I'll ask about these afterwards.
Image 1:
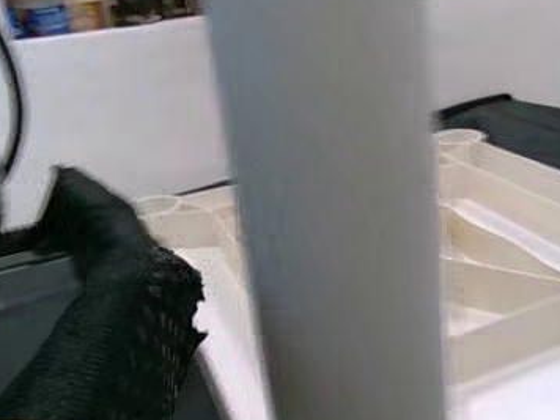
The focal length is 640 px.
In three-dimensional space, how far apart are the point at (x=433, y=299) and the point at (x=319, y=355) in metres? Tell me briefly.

I'd say 0.02 meters.

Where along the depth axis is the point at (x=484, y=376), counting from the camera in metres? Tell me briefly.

It's about 0.31 meters away.

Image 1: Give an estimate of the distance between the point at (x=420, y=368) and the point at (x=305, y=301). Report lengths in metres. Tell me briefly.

approx 0.02 meters

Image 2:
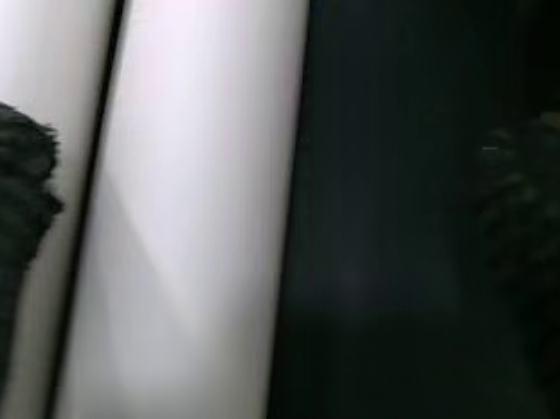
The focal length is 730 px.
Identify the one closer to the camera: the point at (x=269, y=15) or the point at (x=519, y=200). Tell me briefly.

The closer one is the point at (x=519, y=200).

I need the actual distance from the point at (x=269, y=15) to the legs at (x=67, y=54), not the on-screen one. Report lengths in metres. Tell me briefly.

Straight line: 0.03 meters.

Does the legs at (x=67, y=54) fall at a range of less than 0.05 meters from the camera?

no

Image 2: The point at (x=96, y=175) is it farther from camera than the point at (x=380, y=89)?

no

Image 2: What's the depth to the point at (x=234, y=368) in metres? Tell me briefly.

Looks like 0.11 meters.

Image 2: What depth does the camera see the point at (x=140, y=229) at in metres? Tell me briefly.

The point at (x=140, y=229) sits about 0.11 meters away.

